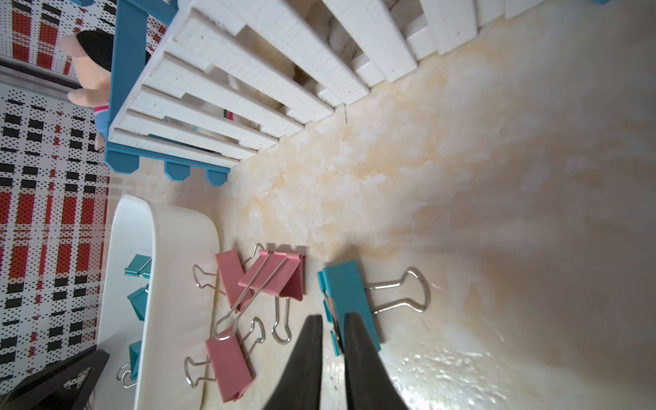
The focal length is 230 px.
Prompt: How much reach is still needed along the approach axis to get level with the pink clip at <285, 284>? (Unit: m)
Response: approx. 0.062 m

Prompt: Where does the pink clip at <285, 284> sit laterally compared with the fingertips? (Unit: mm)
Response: 33 mm to the left

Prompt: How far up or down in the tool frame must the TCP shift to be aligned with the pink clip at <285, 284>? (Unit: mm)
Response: 36 mm down

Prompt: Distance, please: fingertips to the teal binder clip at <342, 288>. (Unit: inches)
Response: approx. 1.7 in

